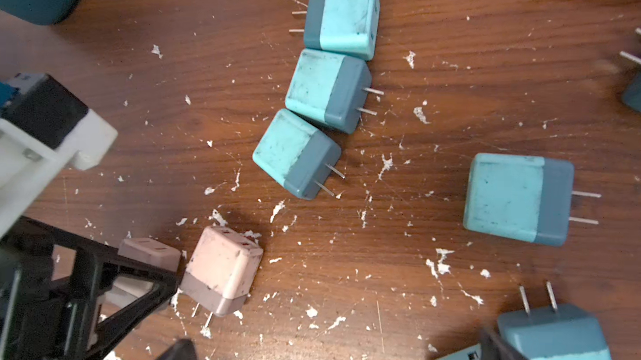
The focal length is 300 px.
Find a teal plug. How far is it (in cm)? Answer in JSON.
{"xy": [295, 153], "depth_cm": 19.1}
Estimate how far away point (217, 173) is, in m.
0.24
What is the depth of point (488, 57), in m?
0.19
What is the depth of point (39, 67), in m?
0.32
